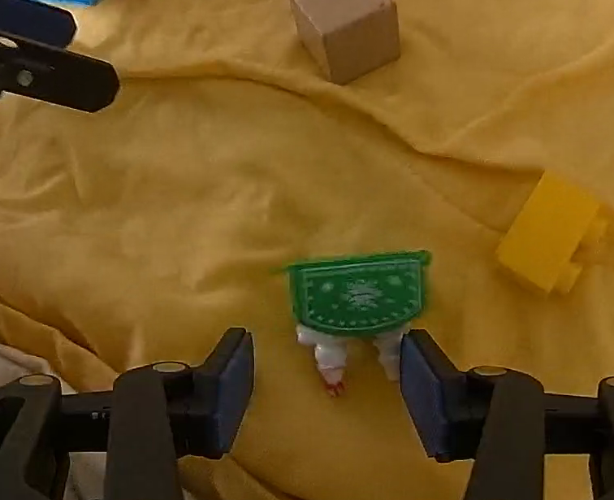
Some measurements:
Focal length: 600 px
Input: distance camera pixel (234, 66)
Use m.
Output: That's 0.220 meters.
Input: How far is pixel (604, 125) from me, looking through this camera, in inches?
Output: I'd say 7.1 inches.
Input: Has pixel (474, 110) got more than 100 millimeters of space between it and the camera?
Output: Yes.
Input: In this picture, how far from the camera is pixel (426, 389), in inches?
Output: About 4.3 inches from the camera.
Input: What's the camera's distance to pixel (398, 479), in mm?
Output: 151 millimeters from the camera.
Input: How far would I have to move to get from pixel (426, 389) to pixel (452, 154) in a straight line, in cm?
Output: I'd say 10.0 centimeters.
